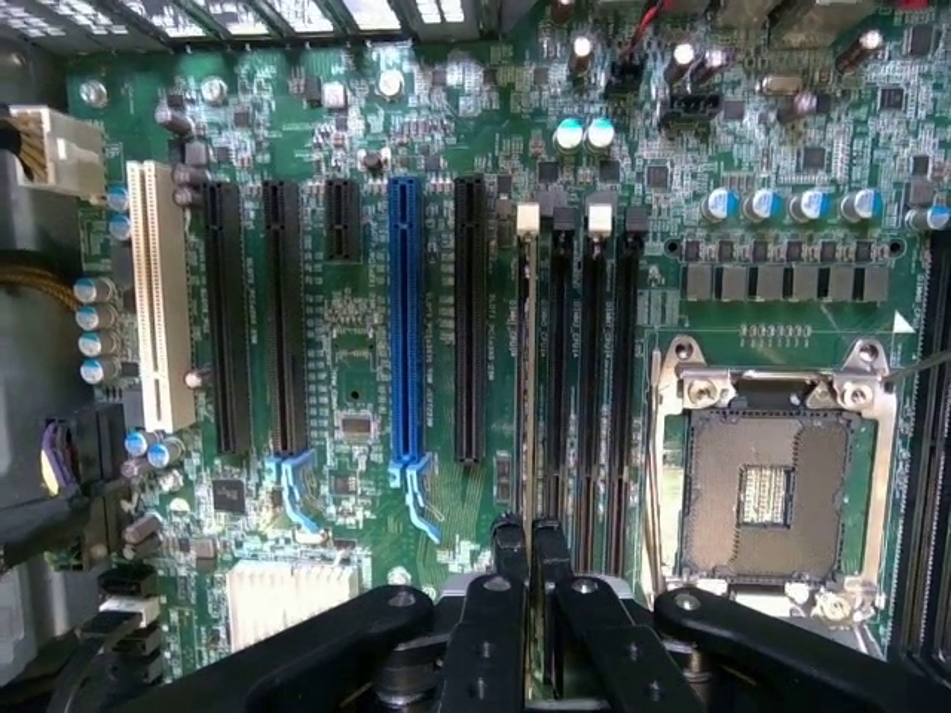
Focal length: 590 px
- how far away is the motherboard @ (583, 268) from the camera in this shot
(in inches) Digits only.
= 7.2
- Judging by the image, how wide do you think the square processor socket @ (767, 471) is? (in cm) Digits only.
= 4.9
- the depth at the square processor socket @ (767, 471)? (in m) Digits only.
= 0.186
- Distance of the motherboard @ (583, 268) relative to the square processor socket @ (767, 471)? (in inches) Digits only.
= 3.5
